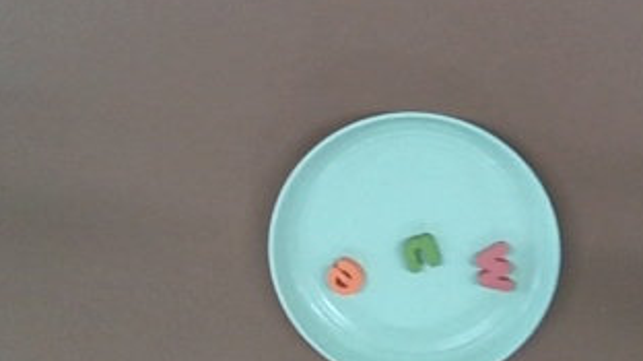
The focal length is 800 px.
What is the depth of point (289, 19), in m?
0.541
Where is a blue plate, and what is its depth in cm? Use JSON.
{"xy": [398, 194], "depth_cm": 55.7}
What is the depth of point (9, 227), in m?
0.580
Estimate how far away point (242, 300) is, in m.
0.581
